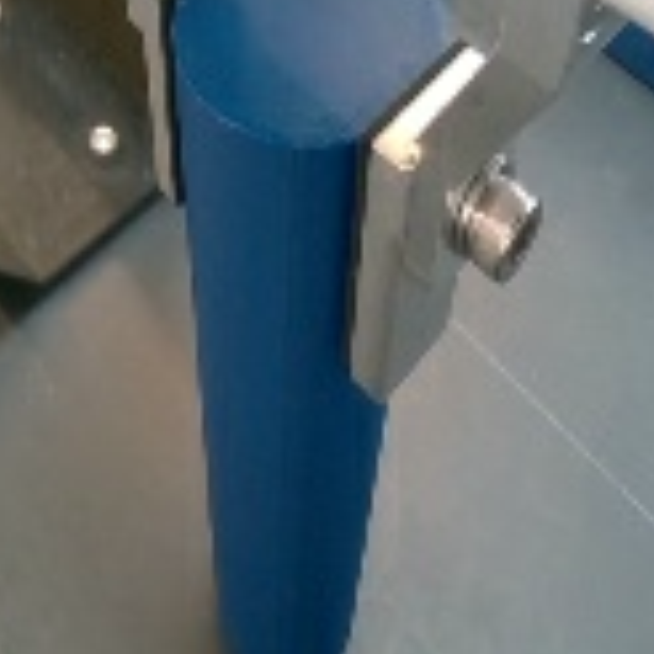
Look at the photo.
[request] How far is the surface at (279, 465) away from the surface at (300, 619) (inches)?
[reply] Estimated: 2.0 in.
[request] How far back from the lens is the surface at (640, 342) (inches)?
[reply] It's 11.8 in away.
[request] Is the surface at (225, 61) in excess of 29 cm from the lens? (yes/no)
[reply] no
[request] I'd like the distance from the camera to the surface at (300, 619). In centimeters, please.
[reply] About 19.9 cm from the camera.
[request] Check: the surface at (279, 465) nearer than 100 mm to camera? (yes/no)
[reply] no
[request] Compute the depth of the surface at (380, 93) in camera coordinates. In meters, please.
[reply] It's 0.120 m away.
